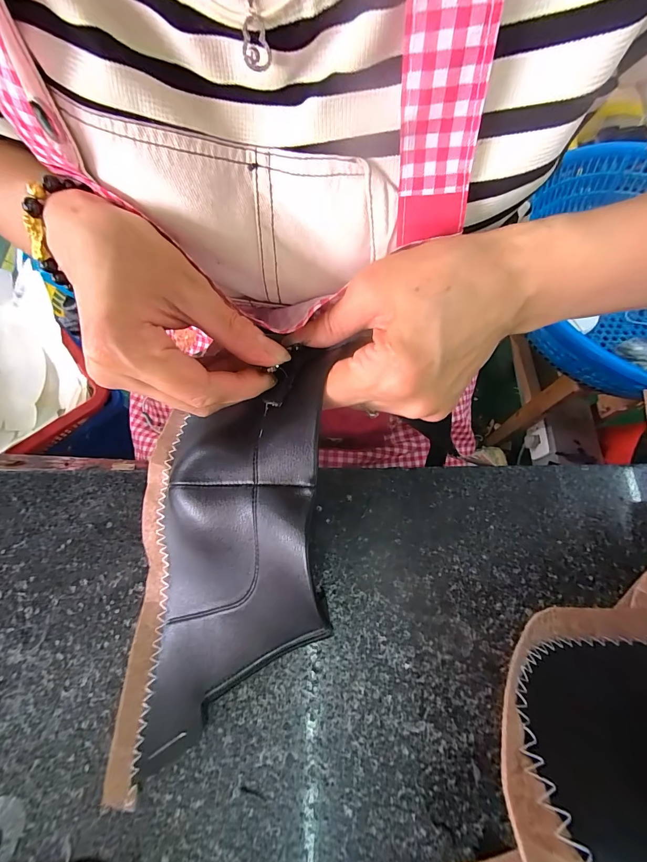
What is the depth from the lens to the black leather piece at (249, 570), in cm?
18.1
